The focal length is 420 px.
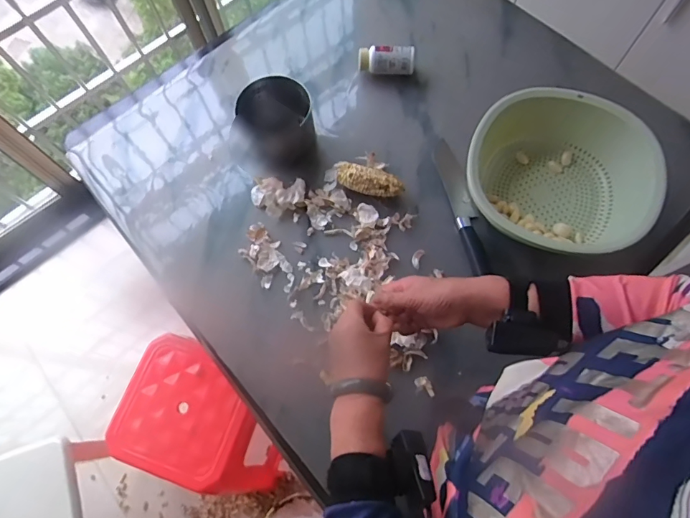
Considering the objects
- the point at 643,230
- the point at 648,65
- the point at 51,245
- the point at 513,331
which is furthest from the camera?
the point at 51,245

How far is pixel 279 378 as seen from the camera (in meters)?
0.677

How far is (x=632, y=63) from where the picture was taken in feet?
4.107

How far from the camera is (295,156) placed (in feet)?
2.638

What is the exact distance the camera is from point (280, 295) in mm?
706

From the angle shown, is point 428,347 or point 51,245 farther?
point 51,245

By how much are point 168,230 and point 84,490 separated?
1.057 metres

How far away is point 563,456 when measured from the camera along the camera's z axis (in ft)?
0.821

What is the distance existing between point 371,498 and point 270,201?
0.506 m

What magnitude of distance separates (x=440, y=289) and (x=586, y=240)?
35.1 centimetres

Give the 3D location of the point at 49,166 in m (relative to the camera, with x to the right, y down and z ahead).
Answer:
(-1.021, -0.320, 1.459)

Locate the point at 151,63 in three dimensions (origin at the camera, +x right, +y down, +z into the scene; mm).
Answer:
(-724, -733, 1585)

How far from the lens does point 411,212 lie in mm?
743

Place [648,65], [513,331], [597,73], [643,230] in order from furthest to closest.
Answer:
[648,65]
[597,73]
[643,230]
[513,331]

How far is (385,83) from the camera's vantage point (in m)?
0.843

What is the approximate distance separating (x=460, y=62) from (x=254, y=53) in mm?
1226

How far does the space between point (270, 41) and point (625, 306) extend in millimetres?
1789

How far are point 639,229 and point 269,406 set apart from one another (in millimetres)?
613

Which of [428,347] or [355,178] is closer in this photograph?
[428,347]

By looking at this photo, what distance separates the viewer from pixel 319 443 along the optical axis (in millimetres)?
630

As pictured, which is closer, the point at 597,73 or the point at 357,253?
the point at 357,253

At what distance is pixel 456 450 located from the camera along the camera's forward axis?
457 millimetres

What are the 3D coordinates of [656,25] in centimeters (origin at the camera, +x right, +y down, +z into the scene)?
(84.9, -63.6, 115.2)
